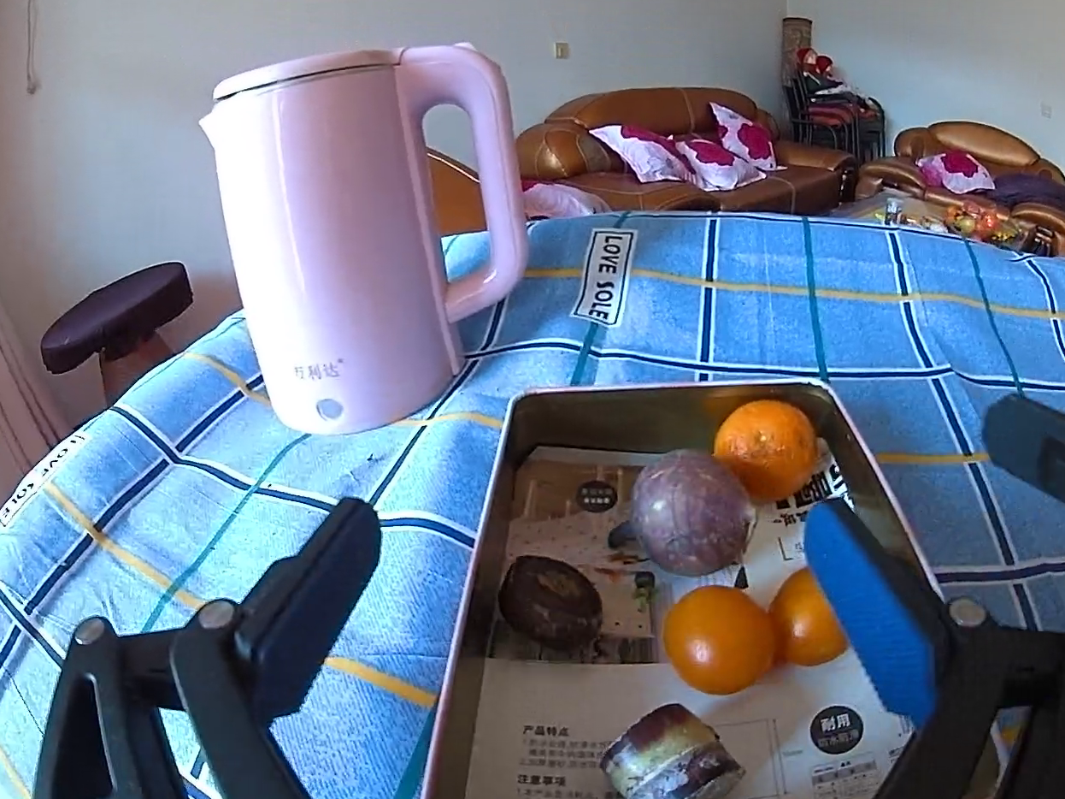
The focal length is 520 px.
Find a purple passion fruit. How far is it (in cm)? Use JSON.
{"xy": [689, 524], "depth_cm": 17.0}
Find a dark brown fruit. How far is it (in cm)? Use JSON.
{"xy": [550, 600], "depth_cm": 15.9}
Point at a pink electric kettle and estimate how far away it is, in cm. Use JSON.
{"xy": [358, 249], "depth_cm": 25.9}
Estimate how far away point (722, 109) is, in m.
2.867
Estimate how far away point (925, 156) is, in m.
2.868
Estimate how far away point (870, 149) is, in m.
3.341
